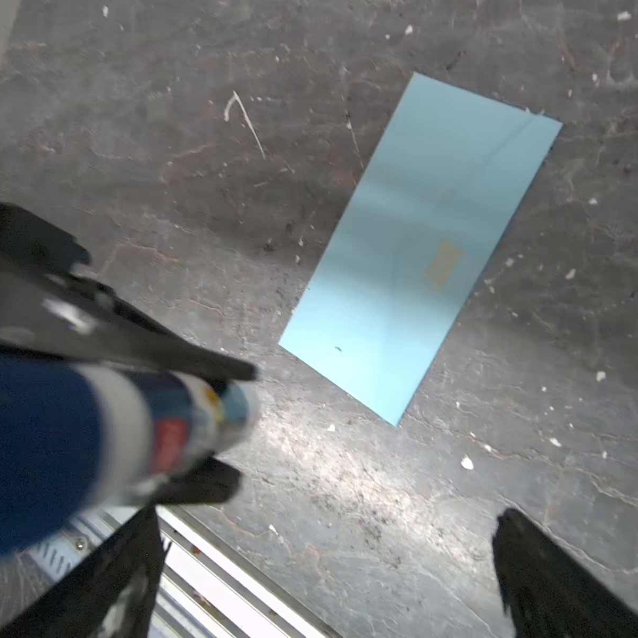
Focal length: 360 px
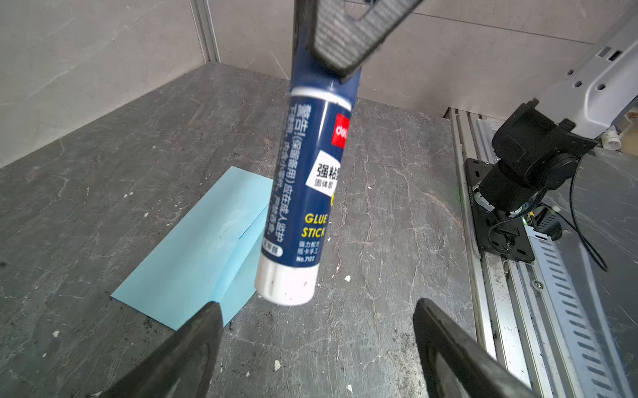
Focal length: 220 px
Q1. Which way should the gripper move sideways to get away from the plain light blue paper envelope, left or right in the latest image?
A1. right

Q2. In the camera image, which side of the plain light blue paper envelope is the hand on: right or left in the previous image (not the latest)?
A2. left

